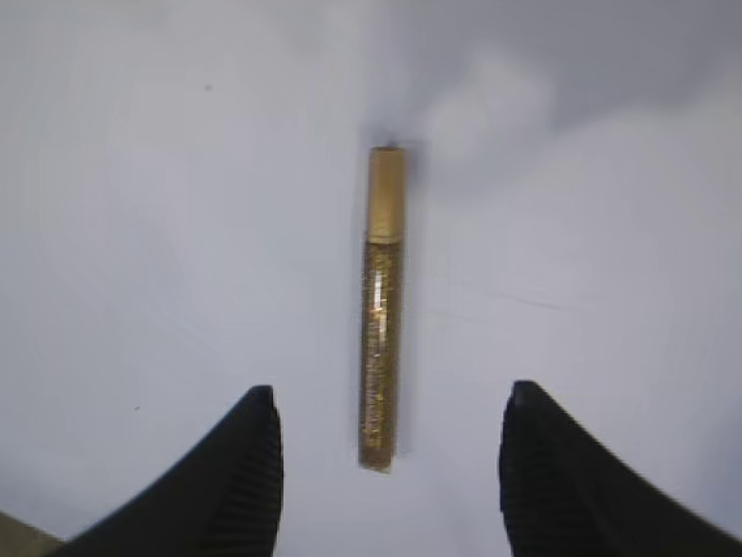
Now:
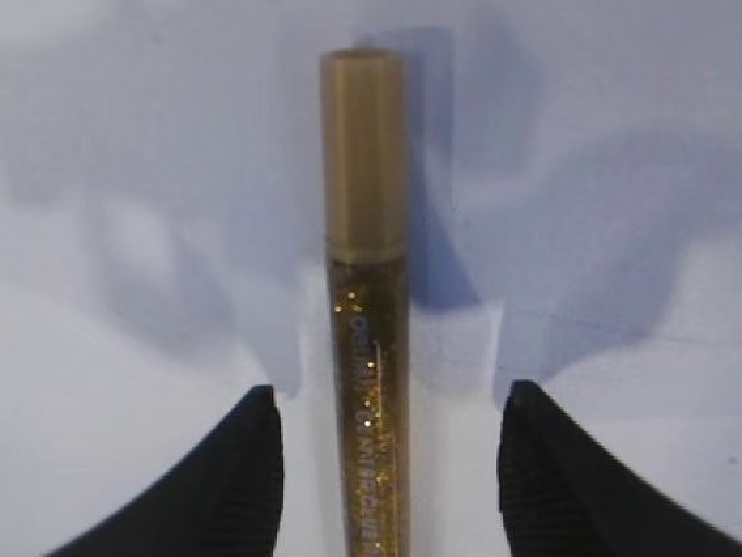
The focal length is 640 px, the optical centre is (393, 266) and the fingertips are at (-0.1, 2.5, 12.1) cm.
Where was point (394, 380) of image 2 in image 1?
[392, 307]
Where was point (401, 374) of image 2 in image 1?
[397, 302]
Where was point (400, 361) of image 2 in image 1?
[397, 295]
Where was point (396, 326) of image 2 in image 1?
[396, 277]
